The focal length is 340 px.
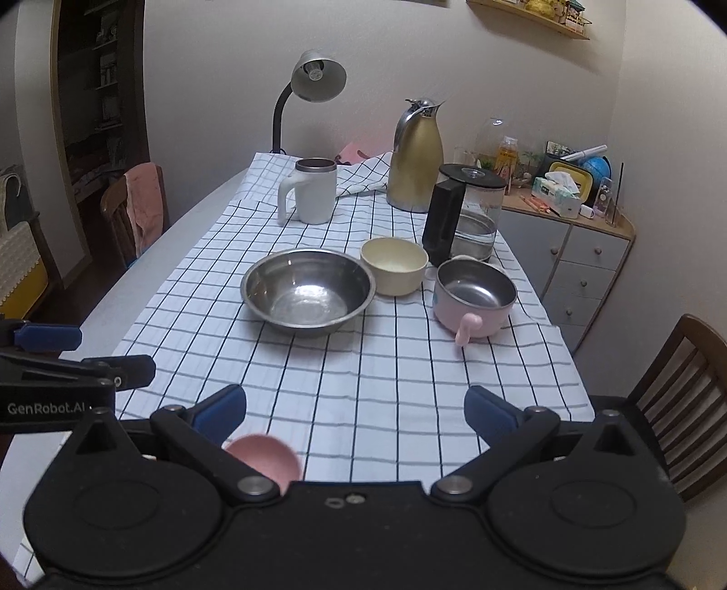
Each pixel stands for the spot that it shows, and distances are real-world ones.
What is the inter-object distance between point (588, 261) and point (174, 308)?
1.193 metres

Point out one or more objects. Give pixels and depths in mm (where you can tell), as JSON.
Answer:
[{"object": "large steel bowl", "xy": [308, 290], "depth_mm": 534}, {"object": "cream bowl", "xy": [394, 264]}, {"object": "cluttered cabinet", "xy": [578, 237], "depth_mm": 905}, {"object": "pink bear-shaped plate", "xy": [268, 459], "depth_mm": 271}, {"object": "handle", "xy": [469, 326], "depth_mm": 409}]

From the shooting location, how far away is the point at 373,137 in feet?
3.570

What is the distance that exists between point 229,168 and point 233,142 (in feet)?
0.354

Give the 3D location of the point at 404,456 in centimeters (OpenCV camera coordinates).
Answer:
(4.9, 15.6, 33.1)

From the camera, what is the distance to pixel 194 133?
106.9cm

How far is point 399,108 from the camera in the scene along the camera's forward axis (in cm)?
101.5

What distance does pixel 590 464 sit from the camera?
5.4 cm

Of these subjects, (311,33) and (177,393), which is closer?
(177,393)

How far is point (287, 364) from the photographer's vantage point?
41.9 cm

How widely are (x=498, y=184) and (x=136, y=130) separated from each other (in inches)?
108.08

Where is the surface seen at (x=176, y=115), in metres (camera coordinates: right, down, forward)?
(-0.705, -0.754, 1.019)

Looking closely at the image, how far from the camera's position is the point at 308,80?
2.347 feet

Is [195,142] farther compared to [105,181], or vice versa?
[105,181]

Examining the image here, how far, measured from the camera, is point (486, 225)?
0.556 meters

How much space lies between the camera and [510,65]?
0.861m

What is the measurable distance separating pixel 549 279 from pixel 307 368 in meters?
0.948

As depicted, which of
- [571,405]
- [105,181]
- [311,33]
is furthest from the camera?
[105,181]
